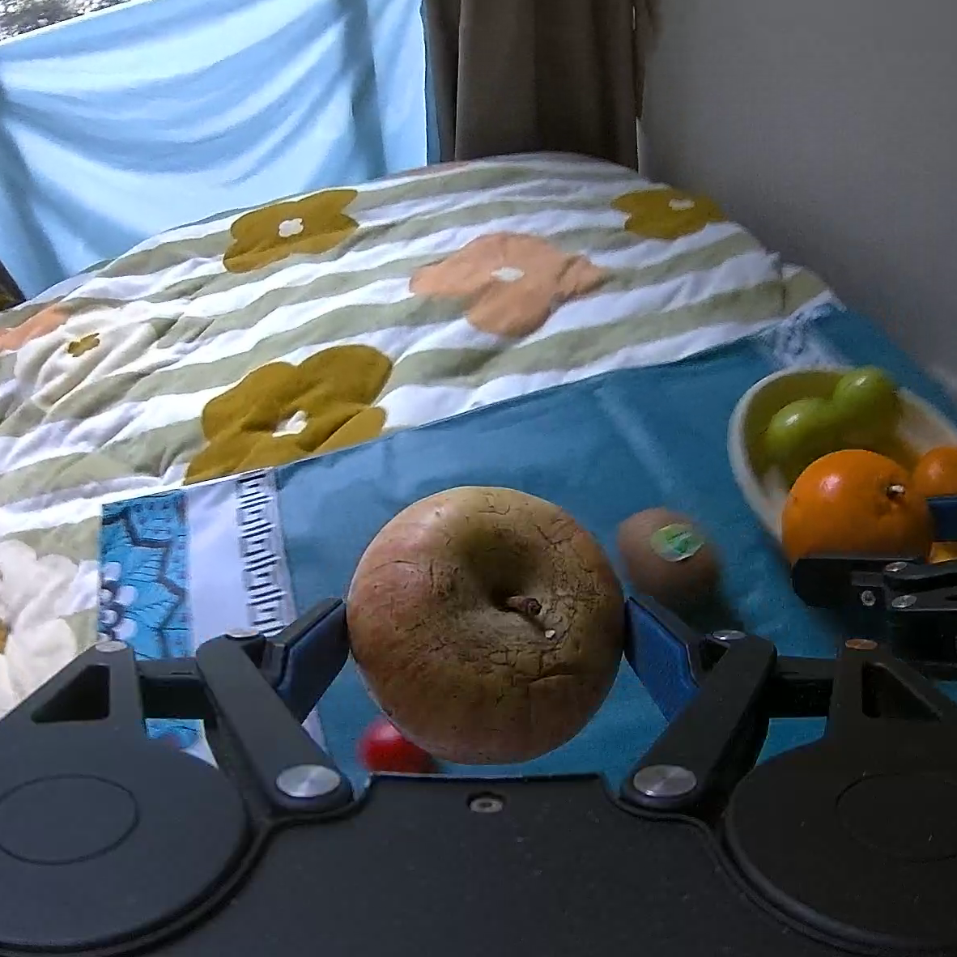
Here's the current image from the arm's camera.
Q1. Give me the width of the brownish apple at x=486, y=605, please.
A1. 6.1 centimeters

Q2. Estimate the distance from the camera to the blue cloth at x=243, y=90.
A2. 116.2 centimeters

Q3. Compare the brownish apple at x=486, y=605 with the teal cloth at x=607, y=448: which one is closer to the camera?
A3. the brownish apple

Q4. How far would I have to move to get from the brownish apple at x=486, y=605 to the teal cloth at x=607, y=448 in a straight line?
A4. 27.5 centimeters

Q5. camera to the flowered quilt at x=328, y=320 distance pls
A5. 82.7 centimeters

